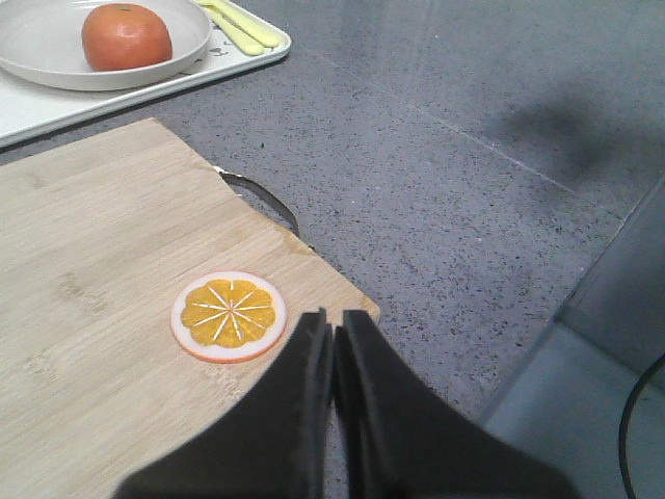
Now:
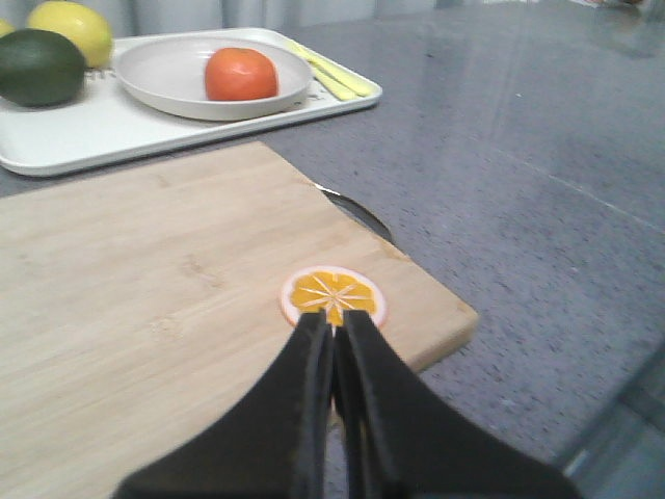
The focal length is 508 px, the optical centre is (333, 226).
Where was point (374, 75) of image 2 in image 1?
[285, 19]
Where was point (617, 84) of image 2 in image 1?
[536, 17]
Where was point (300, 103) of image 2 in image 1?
[201, 60]
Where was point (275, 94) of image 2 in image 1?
[169, 57]
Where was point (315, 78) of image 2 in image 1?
[217, 27]
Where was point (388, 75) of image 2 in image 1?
[300, 18]
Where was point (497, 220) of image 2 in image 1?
[406, 191]
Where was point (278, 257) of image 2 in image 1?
[171, 264]
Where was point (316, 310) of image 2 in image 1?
[209, 328]
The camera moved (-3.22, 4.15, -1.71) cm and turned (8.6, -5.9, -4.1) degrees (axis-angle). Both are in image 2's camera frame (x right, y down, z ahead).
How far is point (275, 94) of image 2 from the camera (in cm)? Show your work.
Same point in image 1: (169, 57)
Lens distortion: small
Corrected for the turn = (169, 57) rotated by (-8.6, 5.9, 4.1) degrees = (239, 133)
Shift in y = 133 − 94 = 39 px
Pixels from centre = 133 − 226 = -93 px
Depth = (focal length × move down − pixels from centre × move ahead) ÷ shift = (508 × 4.15 − (-93) × (-1.71)) ÷ 39 = (2108.2 − 159.03) ÷ 39 = 1949.17 ÷ 39 = 50.0 cm
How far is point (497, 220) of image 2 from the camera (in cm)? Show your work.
Same point in image 1: (406, 191)
Lens distortion: small
Corrected for the turn = (406, 191) rotated by (-8.6, 5.9, 4.1) degrees = (460, 275)
Shift in y = 275 − 220 = 55 px
Pixels from centre = 275 − 226 = 49 px
Depth = (focal length × move down − pixels from centre × move ahead) ÷ shift = (508 × 4.15 − 49 × (-1.71)) ÷ 55 = (2108.2 − (-83.79)) ÷ 55 = 2191.99 ÷ 55 = 39.9 cm
